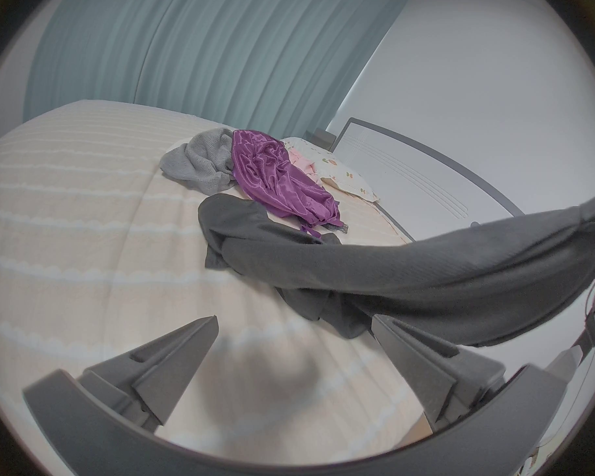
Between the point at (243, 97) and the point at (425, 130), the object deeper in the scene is the point at (243, 97).
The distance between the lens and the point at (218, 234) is 19.1 cm.
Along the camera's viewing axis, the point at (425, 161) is 70.3 cm out.
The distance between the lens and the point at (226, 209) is 22.1 cm.
